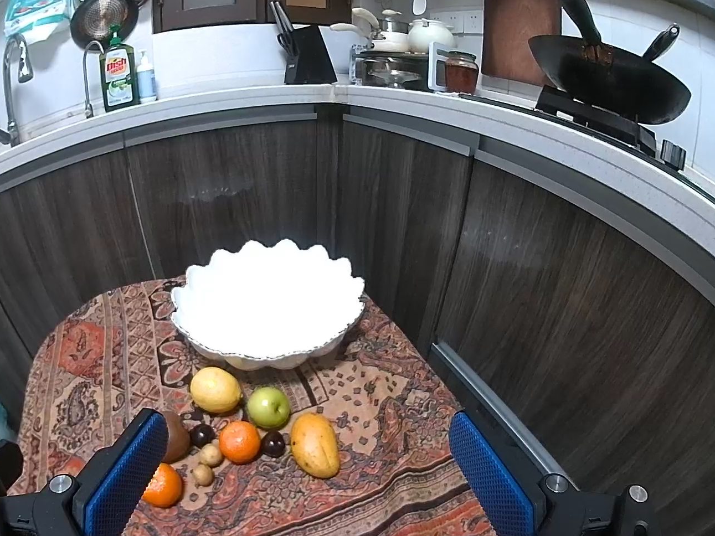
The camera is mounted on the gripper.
Looking from the camera, on which side of the mango would you find the kiwi, right or left? -> Left.
Would turning the camera left reduce the error in centring the kiwi? -> Yes.
Swinging the camera left or right: which one points it more at the lemon? -> Left.
Suppose the picture is rotated 270 degrees counterclockwise. Is the lemon then in the top or bottom half? -> Top.
